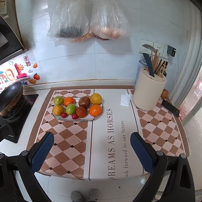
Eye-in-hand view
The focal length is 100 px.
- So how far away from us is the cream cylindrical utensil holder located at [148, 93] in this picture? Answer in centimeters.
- Roughly 43.6 cm
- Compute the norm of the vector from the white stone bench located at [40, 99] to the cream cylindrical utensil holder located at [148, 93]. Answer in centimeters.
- Roughly 67.1 cm
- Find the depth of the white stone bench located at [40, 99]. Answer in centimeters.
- Roughly 58.1 cm
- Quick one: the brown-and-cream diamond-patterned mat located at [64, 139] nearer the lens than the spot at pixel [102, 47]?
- Yes
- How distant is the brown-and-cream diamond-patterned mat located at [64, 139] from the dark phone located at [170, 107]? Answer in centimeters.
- Roughly 66.2 cm
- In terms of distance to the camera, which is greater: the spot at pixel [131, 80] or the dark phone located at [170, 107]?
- The spot at pixel [131, 80]
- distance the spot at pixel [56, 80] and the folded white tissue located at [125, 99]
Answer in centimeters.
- Roughly 48.9 cm
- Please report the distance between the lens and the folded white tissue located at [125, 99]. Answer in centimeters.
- Roughly 55.1 cm
